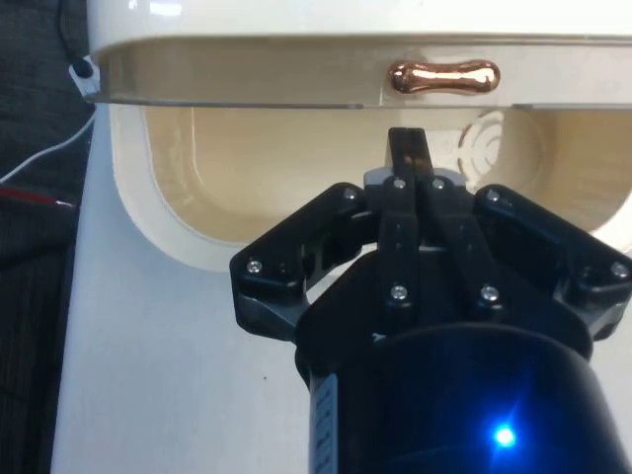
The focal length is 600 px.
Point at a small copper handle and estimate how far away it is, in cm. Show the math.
Location: (441, 76)
Opposite edges: (387, 77), (500, 77)
Size in the image = 500 − 387 = 113 px
Real size ≈ 4.7 cm
Depth = focal length × real size ÷ size in the image = 600 × 4.7 ÷ 113 = 25.0 cm
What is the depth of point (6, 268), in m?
0.87
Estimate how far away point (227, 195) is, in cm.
51.7
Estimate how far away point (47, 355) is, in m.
1.25
